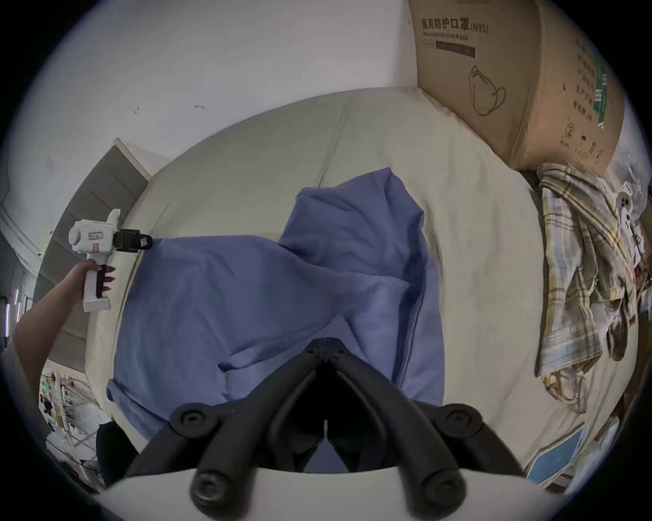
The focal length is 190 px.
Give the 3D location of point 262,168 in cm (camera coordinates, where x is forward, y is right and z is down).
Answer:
(36.9, -13.6, -19.8)

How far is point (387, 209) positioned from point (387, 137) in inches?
8.58

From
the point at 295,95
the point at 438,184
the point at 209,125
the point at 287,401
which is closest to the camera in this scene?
the point at 287,401

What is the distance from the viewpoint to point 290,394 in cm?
6.1

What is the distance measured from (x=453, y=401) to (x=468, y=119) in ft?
1.96

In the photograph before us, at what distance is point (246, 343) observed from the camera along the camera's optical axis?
19.9 cm

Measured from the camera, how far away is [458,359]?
14.4cm

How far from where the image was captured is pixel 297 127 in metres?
0.44

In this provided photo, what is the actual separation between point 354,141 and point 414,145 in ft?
0.40

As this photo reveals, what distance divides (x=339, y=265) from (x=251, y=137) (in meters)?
0.54

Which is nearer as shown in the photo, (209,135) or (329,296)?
(329,296)

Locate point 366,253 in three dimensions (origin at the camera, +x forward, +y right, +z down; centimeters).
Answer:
(21.5, 4.6, -0.8)

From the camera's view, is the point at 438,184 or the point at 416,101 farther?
the point at 416,101

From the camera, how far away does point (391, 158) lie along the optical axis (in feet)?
0.96

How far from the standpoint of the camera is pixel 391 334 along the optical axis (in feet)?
0.56

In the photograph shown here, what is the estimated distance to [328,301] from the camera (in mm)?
198

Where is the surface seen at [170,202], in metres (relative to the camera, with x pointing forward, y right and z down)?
(0.444, -0.470, -0.177)

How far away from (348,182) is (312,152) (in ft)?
0.48

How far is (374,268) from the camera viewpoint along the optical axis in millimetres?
206

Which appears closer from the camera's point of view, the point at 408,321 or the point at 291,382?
the point at 291,382

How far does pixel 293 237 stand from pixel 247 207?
13.5 cm

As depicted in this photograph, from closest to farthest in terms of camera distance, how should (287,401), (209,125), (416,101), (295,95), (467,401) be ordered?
(287,401), (467,401), (416,101), (295,95), (209,125)

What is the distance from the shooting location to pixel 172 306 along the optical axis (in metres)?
0.25
